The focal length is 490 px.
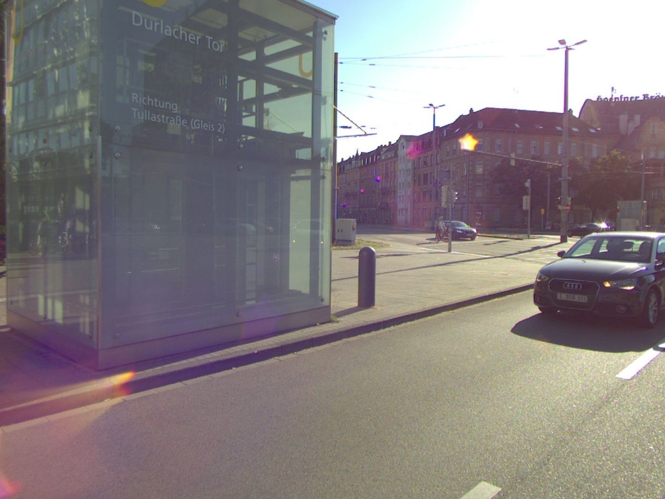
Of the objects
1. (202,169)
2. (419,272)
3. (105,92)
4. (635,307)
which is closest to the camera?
(105,92)

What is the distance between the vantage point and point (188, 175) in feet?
17.0

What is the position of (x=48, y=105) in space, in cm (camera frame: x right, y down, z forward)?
(-311, -151, 517)

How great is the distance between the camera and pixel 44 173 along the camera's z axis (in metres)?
5.33

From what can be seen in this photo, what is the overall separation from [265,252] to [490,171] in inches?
3107

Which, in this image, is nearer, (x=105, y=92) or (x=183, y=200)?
(x=105, y=92)

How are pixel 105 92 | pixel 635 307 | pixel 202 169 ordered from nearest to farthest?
1. pixel 105 92
2. pixel 202 169
3. pixel 635 307

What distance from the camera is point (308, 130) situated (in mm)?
6542

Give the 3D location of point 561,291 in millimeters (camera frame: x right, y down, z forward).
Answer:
(3618, 631, 8079)

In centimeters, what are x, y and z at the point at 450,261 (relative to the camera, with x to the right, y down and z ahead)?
(432, 42, 1849)

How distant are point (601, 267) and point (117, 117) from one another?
714 centimetres

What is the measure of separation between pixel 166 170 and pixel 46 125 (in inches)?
61.5

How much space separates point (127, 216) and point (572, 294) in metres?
6.67

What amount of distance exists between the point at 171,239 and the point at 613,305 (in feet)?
21.0

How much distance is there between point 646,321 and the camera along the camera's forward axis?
25.5 feet

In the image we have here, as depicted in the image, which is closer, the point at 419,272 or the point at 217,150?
the point at 217,150

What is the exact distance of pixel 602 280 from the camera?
765 centimetres

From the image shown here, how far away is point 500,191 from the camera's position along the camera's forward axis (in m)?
81.2

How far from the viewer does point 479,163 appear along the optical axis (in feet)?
264

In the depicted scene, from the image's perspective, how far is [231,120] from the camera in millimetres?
5559

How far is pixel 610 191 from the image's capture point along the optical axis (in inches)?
2916

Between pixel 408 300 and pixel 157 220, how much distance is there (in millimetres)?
5281

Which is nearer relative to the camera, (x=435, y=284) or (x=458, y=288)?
(x=458, y=288)
